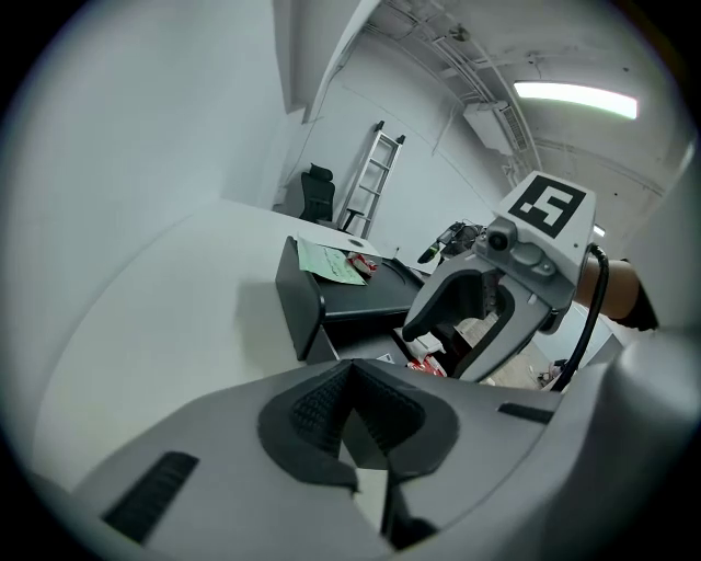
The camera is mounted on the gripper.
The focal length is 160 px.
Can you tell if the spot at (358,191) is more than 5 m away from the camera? No.
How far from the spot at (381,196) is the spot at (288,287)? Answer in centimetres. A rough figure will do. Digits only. 229
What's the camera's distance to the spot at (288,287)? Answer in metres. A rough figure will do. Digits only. 0.20
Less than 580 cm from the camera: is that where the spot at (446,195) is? Yes.
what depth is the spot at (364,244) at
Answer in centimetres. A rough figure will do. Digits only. 66
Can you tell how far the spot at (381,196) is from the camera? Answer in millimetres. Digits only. 2120
